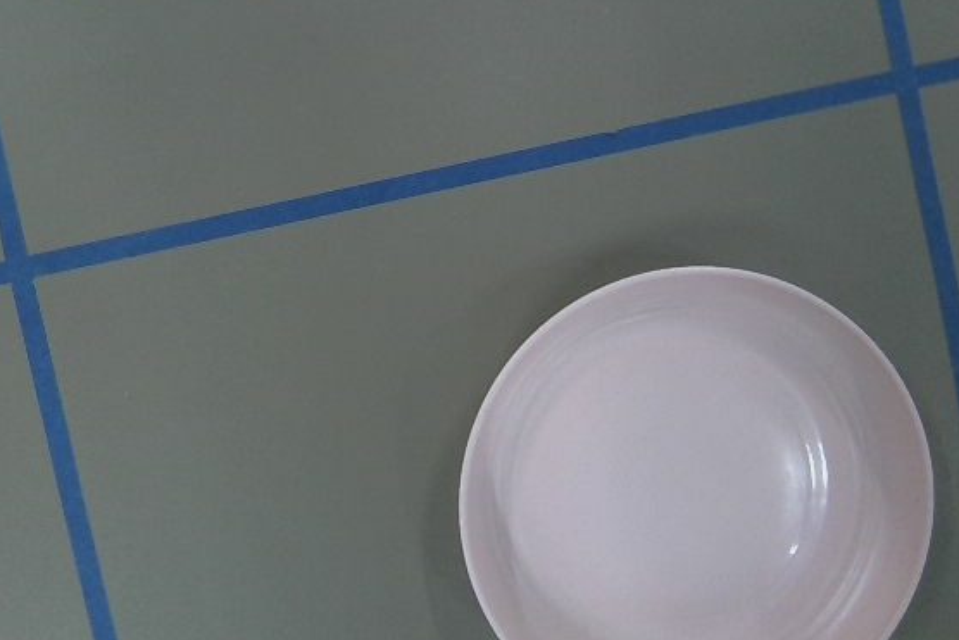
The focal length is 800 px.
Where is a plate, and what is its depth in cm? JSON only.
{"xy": [697, 489], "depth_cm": 35.4}
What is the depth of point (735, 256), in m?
0.357
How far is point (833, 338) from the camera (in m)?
0.338
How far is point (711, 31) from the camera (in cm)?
35.4
